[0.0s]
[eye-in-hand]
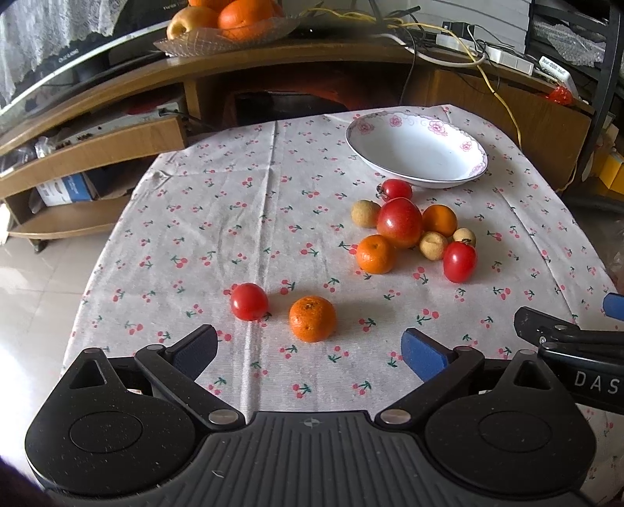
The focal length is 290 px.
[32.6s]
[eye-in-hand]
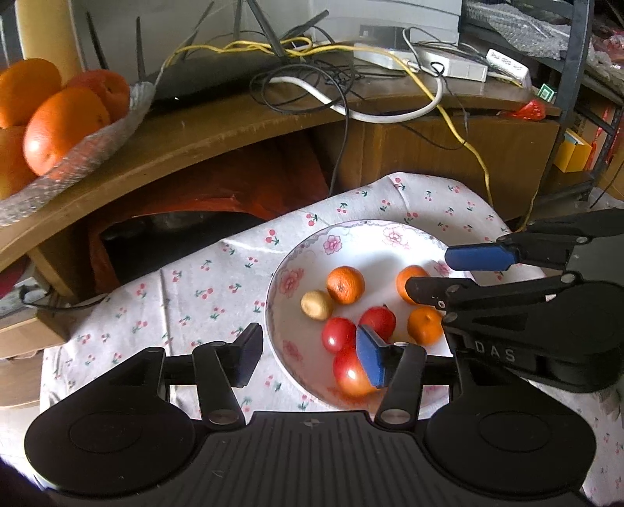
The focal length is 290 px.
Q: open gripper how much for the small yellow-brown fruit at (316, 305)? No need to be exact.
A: Just about 3 centimetres.
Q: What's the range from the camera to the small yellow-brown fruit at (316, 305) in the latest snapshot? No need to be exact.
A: About 23 centimetres.
